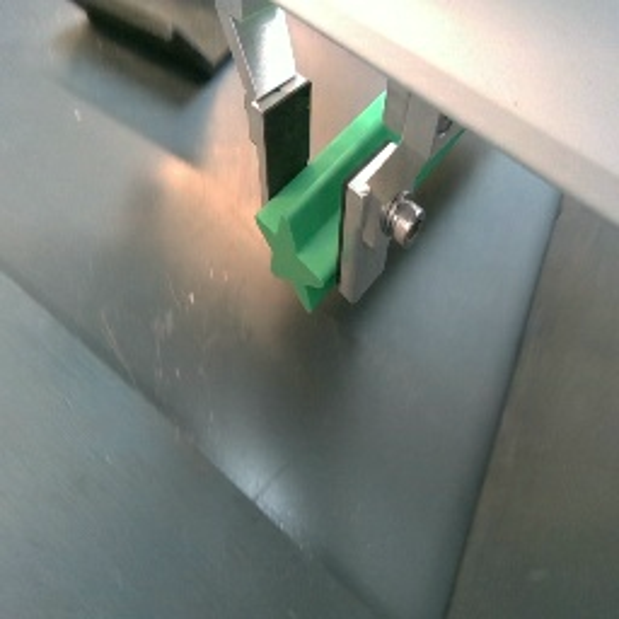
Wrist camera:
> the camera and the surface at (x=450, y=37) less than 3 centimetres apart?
No
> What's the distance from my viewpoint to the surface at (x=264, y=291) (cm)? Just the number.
17.4
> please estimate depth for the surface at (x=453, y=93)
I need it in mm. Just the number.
63
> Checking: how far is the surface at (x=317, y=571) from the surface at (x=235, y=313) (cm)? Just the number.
8.7
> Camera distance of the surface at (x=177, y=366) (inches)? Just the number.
6.3
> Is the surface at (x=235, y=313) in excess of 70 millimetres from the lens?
Yes
